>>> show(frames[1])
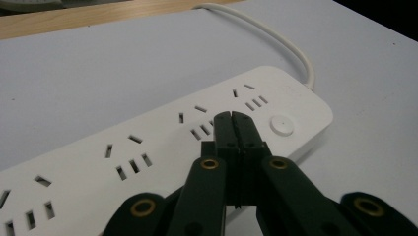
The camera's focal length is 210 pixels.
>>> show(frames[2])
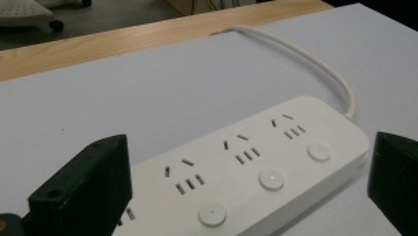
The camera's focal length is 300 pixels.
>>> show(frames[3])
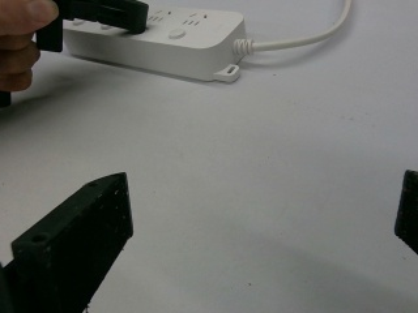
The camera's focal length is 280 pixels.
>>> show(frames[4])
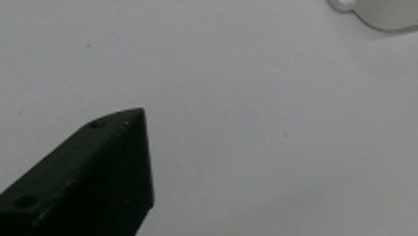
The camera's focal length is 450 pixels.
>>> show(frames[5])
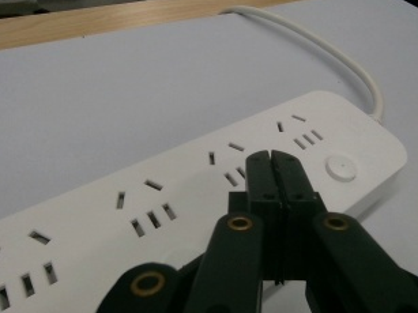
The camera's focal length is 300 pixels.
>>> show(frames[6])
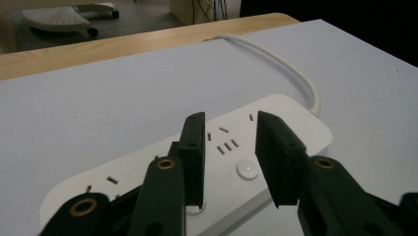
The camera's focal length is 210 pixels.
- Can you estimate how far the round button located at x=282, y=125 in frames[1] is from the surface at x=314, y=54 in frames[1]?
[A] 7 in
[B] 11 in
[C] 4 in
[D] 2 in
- A
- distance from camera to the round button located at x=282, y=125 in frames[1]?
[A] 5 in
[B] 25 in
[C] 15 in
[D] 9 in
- A
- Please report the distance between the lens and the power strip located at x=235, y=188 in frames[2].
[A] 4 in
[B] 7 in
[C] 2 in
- B
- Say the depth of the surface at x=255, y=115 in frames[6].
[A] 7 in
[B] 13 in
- A
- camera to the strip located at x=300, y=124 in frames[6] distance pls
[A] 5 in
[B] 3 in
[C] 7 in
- C
